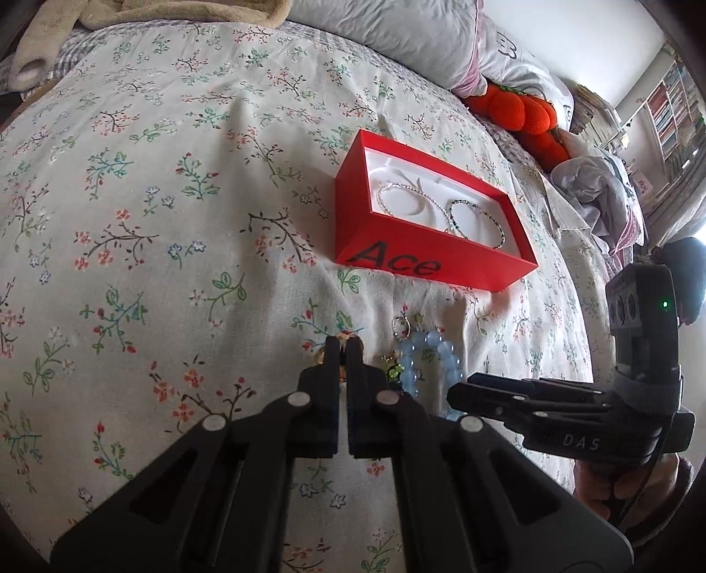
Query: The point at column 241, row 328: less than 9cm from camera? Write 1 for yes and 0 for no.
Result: 0
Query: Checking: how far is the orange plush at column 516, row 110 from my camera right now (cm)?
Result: 57.7cm
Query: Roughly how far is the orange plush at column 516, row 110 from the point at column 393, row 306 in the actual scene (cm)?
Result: 81.6cm
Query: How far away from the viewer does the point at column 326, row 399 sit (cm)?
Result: 7.9cm
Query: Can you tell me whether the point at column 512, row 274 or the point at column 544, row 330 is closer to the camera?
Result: The point at column 512, row 274
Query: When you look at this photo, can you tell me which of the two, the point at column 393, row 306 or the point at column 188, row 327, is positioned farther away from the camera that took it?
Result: The point at column 393, row 306
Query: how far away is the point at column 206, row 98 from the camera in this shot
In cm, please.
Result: 22.3cm
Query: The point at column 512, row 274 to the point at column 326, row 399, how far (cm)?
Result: 21.5cm
